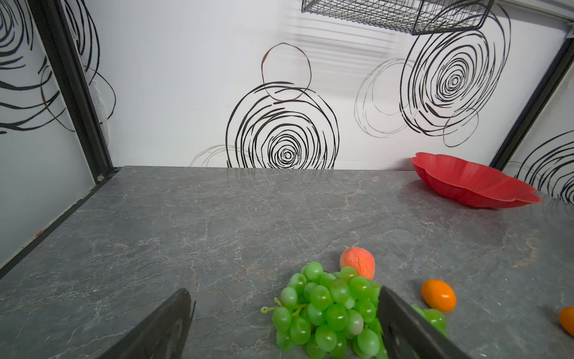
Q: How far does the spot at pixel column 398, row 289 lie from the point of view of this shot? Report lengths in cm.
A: 25.7 cm
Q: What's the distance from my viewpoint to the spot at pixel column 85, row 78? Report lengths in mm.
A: 412 mm
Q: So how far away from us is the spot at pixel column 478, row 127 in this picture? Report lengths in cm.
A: 64.8 cm
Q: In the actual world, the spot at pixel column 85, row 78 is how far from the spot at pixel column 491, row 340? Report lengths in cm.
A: 75.4 cm
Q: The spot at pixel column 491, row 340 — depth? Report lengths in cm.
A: 21.7 cm
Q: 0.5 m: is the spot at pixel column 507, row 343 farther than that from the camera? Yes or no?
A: no
